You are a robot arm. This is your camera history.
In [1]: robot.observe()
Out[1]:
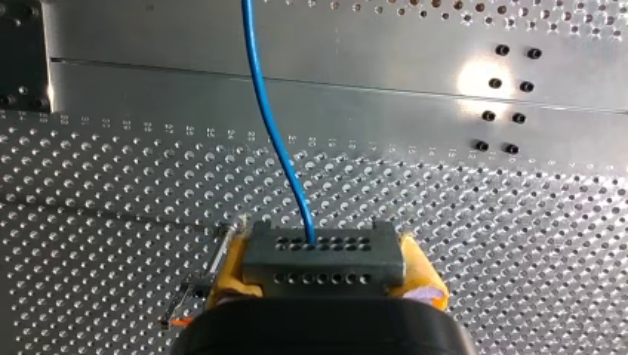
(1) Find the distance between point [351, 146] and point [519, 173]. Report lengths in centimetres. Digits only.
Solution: 17.2
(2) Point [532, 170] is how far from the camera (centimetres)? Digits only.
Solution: 45.0
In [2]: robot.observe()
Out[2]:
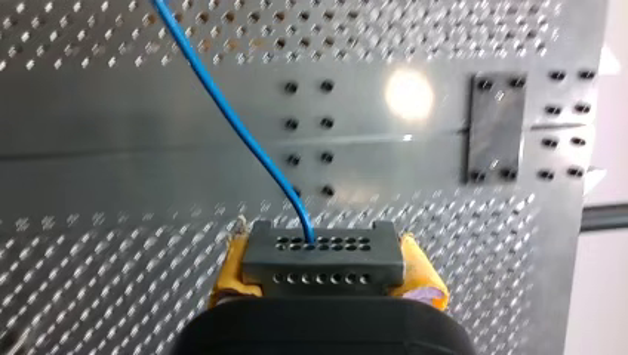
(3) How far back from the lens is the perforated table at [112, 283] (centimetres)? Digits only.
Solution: 39.2
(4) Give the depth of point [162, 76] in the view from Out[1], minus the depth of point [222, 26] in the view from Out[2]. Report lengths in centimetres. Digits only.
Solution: 6.4
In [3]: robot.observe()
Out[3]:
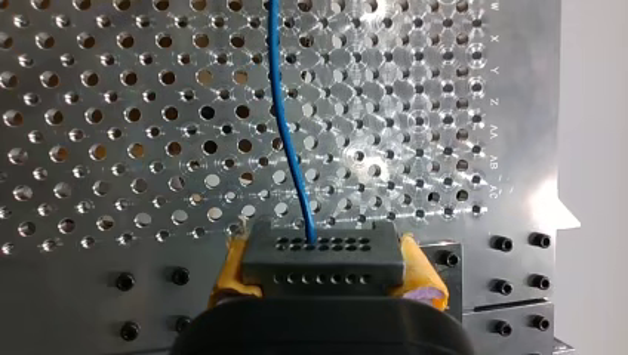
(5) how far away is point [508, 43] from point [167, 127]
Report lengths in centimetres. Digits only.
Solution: 22.0
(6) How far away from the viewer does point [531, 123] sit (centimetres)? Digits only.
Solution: 30.0
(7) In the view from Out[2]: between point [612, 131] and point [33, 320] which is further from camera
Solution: point [612, 131]
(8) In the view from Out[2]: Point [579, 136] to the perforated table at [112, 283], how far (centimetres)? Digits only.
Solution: 44.9
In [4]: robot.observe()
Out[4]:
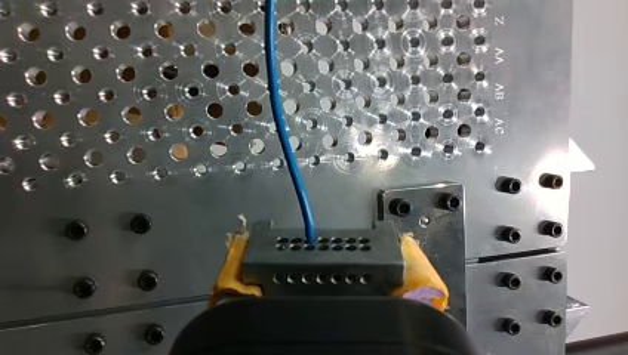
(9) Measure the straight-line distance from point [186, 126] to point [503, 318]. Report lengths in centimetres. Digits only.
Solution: 22.5
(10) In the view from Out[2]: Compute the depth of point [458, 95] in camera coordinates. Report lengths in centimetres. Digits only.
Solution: 39.6
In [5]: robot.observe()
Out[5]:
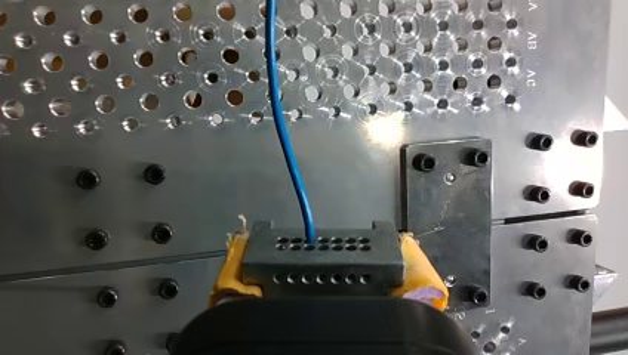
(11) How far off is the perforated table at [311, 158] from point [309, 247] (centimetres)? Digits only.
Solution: 12.2
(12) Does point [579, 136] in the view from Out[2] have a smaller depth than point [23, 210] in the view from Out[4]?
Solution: no
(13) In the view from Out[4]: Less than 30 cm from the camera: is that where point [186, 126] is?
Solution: yes
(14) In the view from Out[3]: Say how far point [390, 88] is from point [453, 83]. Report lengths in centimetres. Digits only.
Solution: 4.3
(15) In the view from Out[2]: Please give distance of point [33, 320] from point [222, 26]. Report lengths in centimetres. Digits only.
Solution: 30.0
